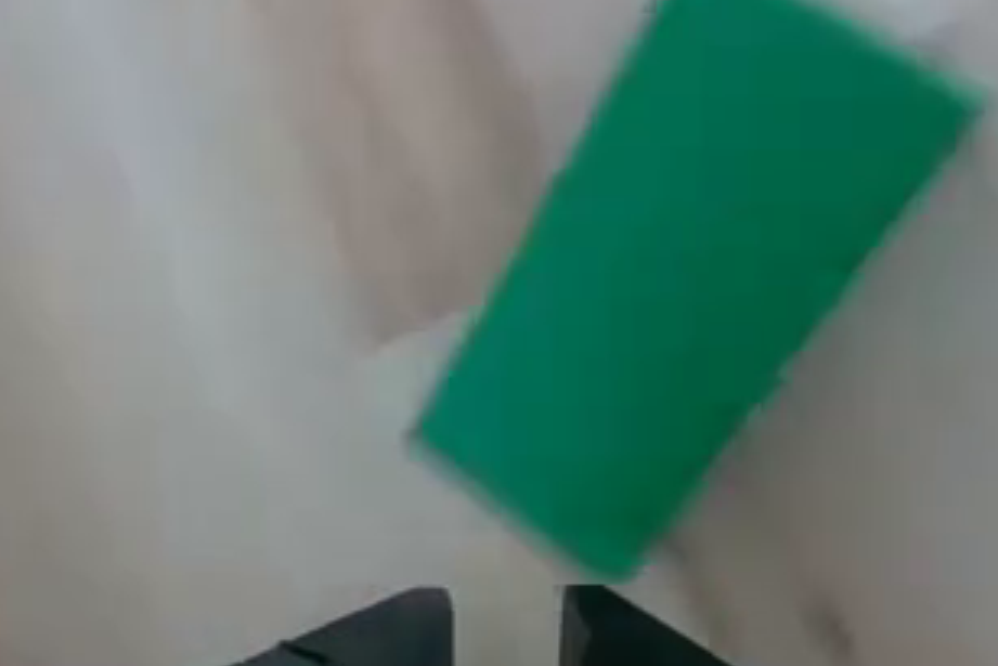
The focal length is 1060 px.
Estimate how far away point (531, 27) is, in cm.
12.2
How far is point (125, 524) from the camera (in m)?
0.134
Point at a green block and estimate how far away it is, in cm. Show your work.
Location: (697, 255)
Edges: (532, 529), (840, 16)
Size in pixels = √((840 − 532)² + (529 − 16)²) = 598 px
Real size ≈ 5.8 cm
Depth = focal length × real size ÷ size in pixels = 1060 × 5.8 ÷ 598 = 10.3 cm
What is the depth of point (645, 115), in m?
0.101
